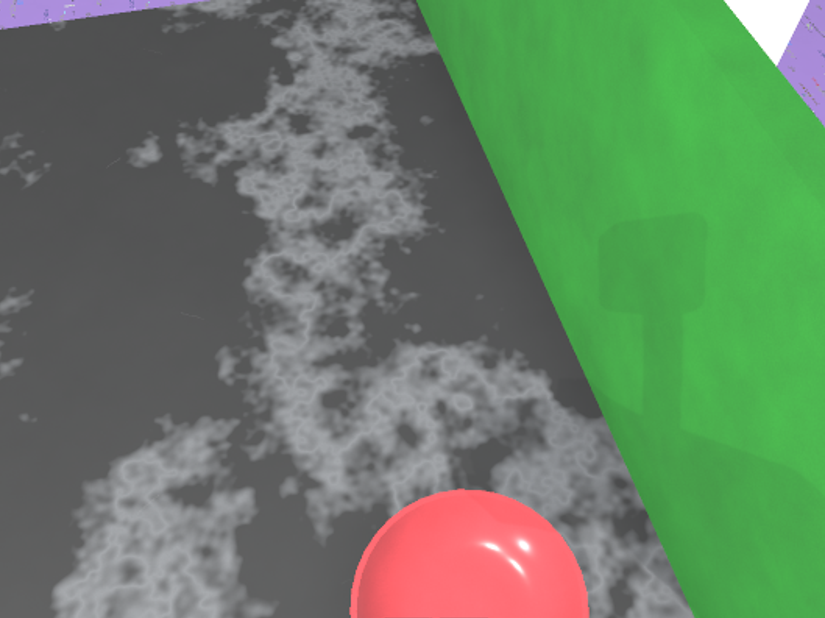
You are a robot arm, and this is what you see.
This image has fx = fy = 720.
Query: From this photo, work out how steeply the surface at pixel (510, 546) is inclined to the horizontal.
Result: 37 deg
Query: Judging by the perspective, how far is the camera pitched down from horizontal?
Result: 55 deg
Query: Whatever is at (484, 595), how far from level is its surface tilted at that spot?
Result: 0 deg
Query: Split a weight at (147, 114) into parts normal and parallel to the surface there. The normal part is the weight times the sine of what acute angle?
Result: 90 deg
